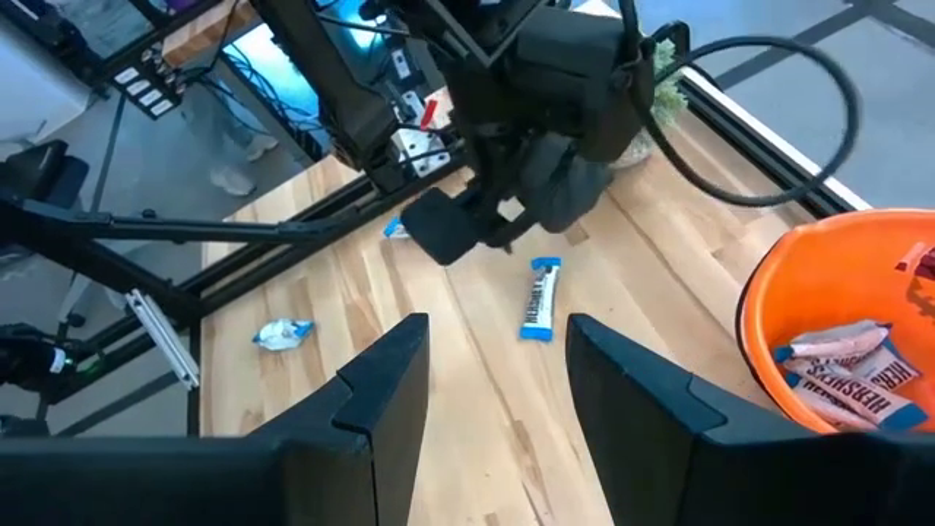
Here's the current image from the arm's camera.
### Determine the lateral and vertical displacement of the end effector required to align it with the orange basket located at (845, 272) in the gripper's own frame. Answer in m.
0.26 to the right, 0.07 down

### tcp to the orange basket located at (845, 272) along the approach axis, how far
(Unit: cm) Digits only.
22

